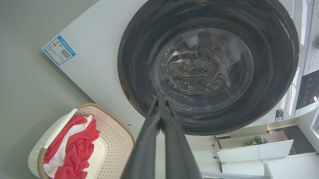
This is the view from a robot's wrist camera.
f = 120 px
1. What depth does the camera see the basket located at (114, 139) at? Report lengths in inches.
20.1 inches
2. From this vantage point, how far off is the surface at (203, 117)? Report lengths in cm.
47.3 centimetres
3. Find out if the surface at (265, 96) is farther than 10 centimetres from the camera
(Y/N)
Y
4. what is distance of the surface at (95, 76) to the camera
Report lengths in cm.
44.2 centimetres
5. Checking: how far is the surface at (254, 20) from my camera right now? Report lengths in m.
0.251 metres
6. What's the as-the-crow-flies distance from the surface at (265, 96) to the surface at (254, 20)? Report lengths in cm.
20.7 centimetres
